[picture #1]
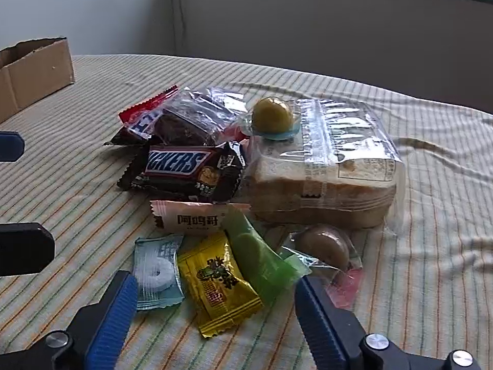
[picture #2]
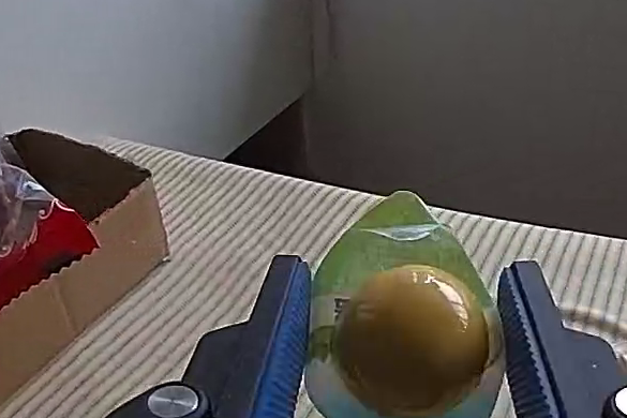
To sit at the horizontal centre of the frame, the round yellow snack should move left.
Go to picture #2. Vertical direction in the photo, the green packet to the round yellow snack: down.
